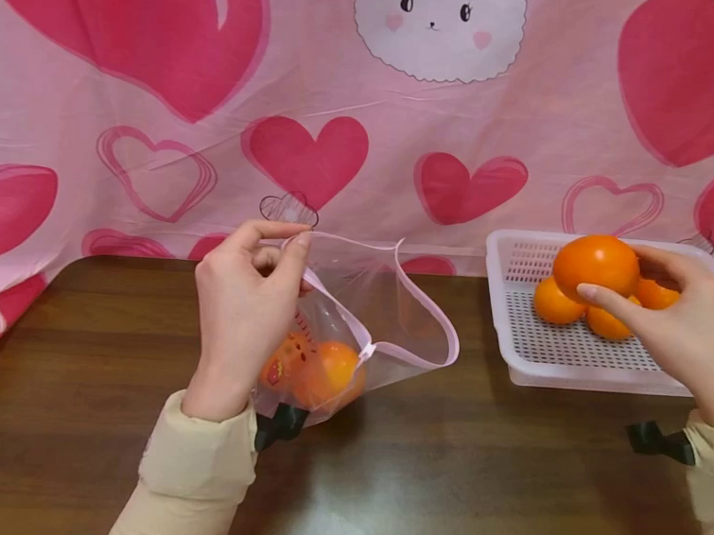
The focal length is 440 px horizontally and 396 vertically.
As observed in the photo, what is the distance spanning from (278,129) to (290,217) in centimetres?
14.4

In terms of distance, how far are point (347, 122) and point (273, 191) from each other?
157 millimetres

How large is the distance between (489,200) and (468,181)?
0.171 feet

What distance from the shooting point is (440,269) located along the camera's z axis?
0.681 meters

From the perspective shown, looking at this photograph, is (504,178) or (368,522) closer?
(368,522)

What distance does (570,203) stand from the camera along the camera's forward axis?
0.584m

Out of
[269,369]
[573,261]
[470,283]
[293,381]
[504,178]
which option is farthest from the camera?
[470,283]

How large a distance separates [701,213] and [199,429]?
693mm

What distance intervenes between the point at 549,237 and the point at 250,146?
0.448 meters

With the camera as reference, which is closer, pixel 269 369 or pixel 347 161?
pixel 269 369

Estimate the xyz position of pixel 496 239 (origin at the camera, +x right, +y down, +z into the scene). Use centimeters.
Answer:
(20.1, -4.5, 60.9)

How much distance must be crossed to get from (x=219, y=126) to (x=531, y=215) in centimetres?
43.2

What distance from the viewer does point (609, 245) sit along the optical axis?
378mm

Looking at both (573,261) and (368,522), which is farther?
(368,522)

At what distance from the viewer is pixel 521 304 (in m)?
0.647

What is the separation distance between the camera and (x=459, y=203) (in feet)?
1.942

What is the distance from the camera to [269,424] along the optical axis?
1.152 ft

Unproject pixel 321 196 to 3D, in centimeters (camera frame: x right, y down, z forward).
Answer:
(-4.7, -11.0, 61.5)

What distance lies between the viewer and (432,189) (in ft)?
1.892

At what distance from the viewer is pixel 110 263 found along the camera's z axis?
76.7 cm

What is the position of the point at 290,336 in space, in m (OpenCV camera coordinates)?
(-0.062, 0.074, 0.445)

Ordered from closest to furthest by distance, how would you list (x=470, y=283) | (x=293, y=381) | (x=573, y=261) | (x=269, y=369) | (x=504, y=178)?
(x=573, y=261), (x=293, y=381), (x=269, y=369), (x=504, y=178), (x=470, y=283)

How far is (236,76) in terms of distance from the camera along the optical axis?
0.487 m
